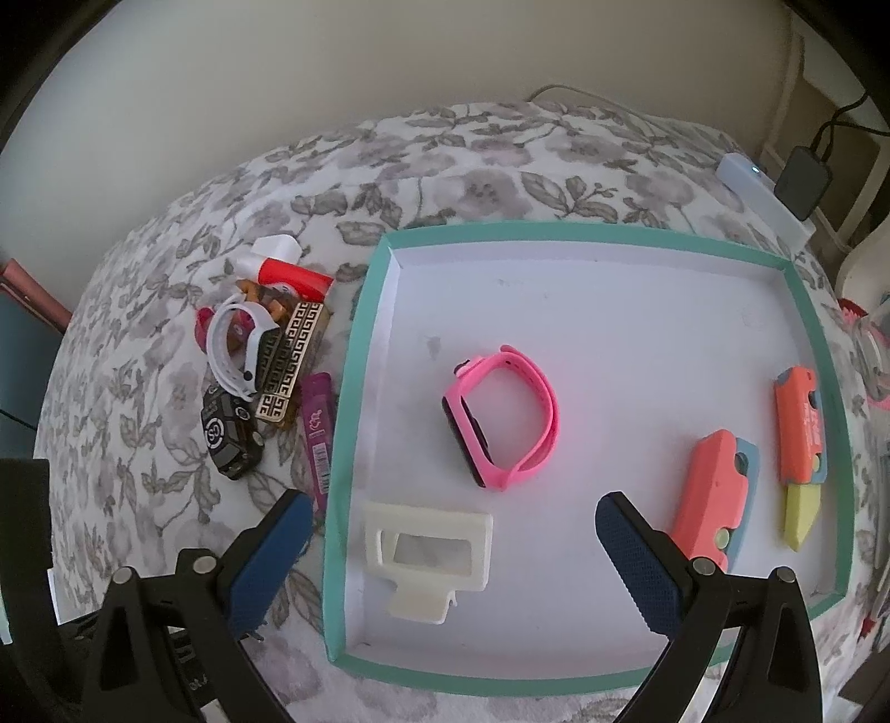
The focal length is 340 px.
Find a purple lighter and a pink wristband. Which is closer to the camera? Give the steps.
Purple lighter: pixel (316, 390), depth ≈ 18.4 cm
Pink wristband: pixel (471, 372), depth ≈ 16.0 cm
Comparison: 16.0 < 18.4
Closer: pink wristband
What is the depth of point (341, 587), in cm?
13.5
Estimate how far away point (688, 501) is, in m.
0.127
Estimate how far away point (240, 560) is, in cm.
6.3
